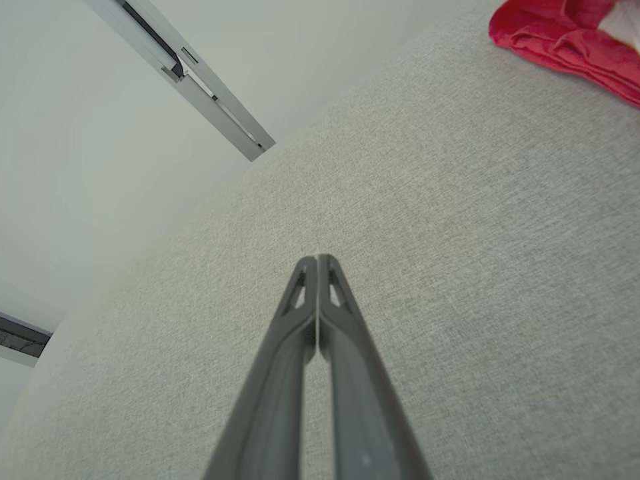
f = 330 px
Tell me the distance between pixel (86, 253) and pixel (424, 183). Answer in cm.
About 98.5 cm apart.
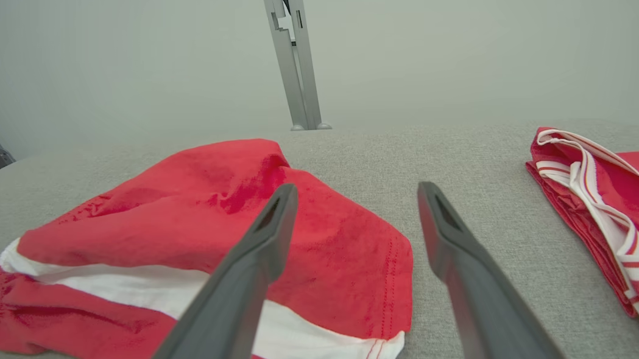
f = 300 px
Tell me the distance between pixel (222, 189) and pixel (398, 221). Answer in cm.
About 15.0 cm apart.
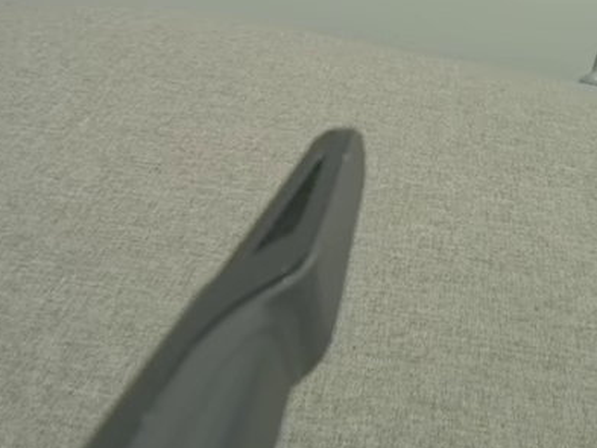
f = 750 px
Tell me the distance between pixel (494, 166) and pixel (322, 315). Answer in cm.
About 27.5 cm apart.
